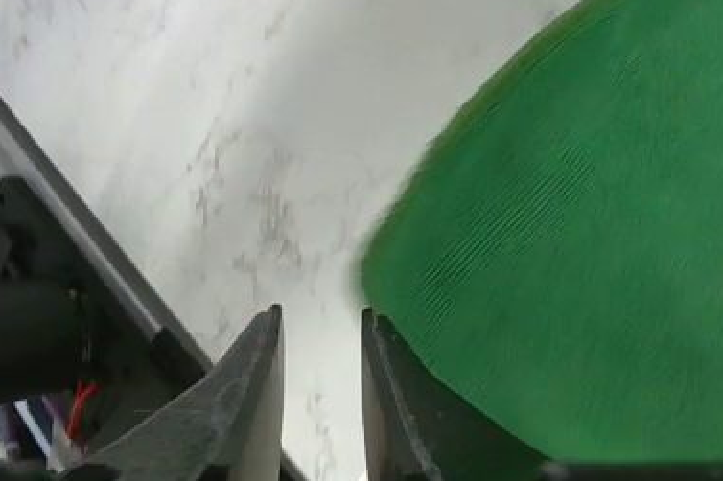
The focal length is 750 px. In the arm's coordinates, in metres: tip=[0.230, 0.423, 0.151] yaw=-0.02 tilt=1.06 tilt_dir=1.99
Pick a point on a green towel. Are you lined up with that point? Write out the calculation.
Green towel: at (668, 248)
Going straight down, the gripper lands at: (557, 299)
Gap right in the image ≈ 0.037 m
Gap up in the image ≈ 0.018 m
Image right, in the arm's axes = (cos(yaw), sin(yaw)) = (cos(-0.02), sin(-0.02)) = (1.000, -0.020)
Image up, in the arm's axes = (-sin(yaw), cos(yaw)) = (0.020, 1.000)
Move = gap right · image right + gap up · image up = 0.037 · (1.000, -0.020) + 0.018 · (0.020, 1.000) = (0.037, 0.017) m
Goal = tip + move = (0.230, 0.423) + (0.037, 0.017) = (0.267, 0.440) m
Length of the move = √(0.037² + 0.017²) = 0.041 m
Lined up (within 0.02 m)? 0.041 ≥ 0.02, so no
